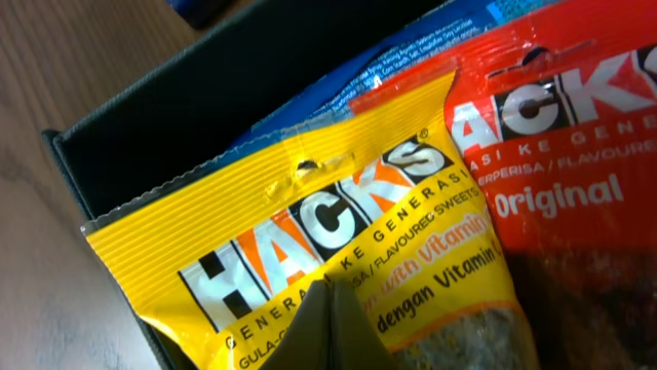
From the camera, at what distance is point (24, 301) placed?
181mm

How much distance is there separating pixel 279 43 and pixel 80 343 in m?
0.19

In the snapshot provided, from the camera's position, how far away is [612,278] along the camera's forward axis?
8.5cm

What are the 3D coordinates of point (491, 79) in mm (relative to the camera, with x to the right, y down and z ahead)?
(53, -33, 105)

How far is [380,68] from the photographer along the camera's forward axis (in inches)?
4.84

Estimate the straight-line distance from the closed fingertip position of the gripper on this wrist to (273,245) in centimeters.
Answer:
2.3

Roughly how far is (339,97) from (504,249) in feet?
0.24

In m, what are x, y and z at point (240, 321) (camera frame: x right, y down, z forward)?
(-0.023, 0.037, 0.089)

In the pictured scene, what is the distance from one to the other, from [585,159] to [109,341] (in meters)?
0.22

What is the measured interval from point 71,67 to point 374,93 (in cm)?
18.3

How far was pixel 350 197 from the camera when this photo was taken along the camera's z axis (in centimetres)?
10.2

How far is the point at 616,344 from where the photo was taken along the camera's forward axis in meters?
0.08

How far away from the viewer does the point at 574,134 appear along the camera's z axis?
0.09 metres

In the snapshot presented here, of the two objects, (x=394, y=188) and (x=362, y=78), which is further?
(x=362, y=78)

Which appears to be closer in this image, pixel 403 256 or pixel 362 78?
pixel 403 256

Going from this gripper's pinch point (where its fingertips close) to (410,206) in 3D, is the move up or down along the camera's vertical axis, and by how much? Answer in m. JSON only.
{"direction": "up", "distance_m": 0.028}

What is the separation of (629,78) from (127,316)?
0.23m

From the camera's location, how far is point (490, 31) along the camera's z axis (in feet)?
0.35

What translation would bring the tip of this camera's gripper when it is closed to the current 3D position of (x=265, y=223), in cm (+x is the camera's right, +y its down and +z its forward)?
(-1.7, -2.3, 0.3)

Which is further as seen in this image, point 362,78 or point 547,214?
point 362,78

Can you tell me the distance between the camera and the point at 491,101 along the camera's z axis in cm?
10.4

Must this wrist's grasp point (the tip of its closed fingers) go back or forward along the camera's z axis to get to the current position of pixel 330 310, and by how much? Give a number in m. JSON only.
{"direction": "back", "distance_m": 0.019}

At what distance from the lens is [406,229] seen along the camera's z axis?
9.5 centimetres

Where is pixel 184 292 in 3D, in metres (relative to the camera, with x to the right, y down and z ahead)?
(-0.039, 0.030, 0.091)
